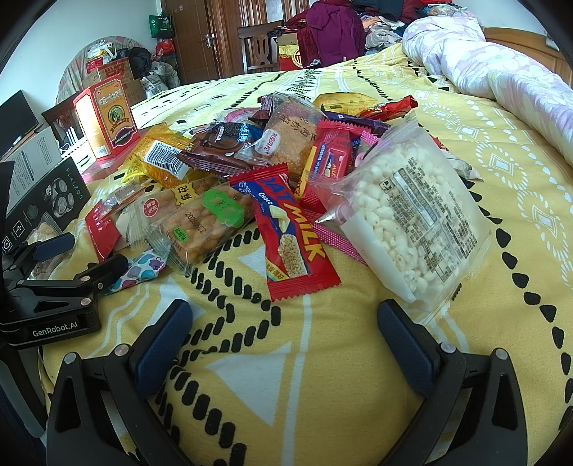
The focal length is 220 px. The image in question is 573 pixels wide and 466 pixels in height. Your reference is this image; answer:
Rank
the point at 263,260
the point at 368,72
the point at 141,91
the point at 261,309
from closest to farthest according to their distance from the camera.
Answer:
1. the point at 261,309
2. the point at 263,260
3. the point at 368,72
4. the point at 141,91

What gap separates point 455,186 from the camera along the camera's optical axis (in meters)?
0.09

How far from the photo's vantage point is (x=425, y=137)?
101 millimetres

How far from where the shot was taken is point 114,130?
0.848 ft

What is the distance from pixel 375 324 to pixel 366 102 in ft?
0.68

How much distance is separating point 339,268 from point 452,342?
6.9 centimetres

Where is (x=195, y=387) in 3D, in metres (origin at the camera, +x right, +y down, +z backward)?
(-0.036, 0.060, -0.065)

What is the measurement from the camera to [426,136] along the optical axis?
0.333 feet

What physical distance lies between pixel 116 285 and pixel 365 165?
16.3 centimetres

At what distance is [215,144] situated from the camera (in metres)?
0.16

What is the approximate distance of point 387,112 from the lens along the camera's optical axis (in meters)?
0.18

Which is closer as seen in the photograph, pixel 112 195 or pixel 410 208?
pixel 410 208

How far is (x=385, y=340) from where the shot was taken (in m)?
0.08

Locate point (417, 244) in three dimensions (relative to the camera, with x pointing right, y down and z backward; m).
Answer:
(0.057, 0.005, -0.084)

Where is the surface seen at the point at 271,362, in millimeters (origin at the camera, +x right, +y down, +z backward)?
(-6, 50, -75)

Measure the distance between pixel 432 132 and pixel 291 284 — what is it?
0.958 feet

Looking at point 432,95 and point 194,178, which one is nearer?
point 194,178

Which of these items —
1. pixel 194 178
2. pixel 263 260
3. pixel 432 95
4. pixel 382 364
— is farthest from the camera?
pixel 432 95

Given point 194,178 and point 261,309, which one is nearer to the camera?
point 261,309

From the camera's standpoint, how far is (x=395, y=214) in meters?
0.09

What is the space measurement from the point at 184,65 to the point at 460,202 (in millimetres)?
2935

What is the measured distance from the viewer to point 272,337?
0.274 feet

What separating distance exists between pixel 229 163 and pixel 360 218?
0.11m
